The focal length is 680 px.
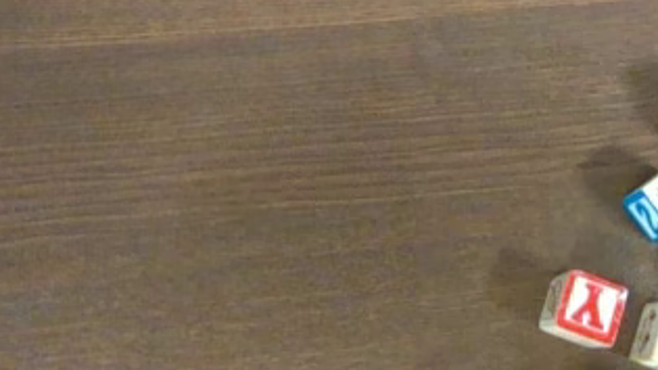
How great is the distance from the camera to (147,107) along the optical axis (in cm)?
38.7

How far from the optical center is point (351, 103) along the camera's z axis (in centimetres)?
38.2

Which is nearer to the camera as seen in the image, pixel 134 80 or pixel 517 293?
pixel 517 293

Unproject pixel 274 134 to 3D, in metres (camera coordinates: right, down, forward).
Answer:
(-0.028, -0.027, 0.379)

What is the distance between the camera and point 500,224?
0.360 meters

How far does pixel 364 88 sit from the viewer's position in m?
0.384

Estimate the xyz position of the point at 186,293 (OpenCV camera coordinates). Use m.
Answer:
(-0.071, 0.056, 0.359)

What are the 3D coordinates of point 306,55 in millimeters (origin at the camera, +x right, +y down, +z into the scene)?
(-11, -72, 390)

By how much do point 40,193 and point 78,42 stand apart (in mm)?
87

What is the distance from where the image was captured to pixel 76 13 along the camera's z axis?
40.3cm

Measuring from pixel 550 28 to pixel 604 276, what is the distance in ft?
0.486

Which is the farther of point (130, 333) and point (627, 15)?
point (627, 15)

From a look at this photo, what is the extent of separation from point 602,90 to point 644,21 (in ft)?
0.175

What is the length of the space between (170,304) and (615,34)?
292 mm

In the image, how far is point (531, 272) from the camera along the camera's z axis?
35.2cm

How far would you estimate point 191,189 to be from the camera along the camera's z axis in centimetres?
37.4

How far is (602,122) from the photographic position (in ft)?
1.220

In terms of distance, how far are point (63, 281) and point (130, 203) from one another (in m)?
0.051

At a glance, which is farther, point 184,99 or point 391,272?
point 184,99

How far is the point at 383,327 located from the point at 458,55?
0.523 feet

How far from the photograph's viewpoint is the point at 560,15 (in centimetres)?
39.0
